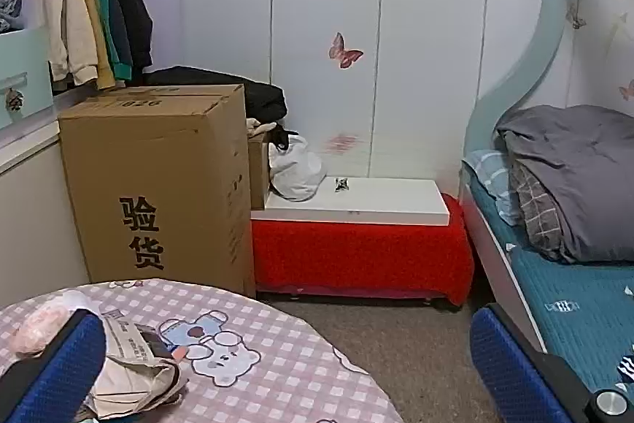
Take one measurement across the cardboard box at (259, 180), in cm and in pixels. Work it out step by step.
Real size ≈ 24.7 cm
Endpoints: (256, 136), (261, 208)
Size in pixels = √((261 - 256)² + (208 - 136)²) = 72 px
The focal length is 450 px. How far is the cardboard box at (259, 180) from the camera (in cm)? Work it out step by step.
Depth = focal length · real size / size in pixels = 450 · 24.7 / 72 = 154.4 cm
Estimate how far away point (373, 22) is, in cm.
154.6
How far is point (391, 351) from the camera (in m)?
1.400
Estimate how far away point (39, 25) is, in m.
1.088
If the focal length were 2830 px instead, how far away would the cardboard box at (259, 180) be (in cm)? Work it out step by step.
Depth = focal length · real size / size in pixels = 2830 · 24.7 / 72 = 970.8 cm
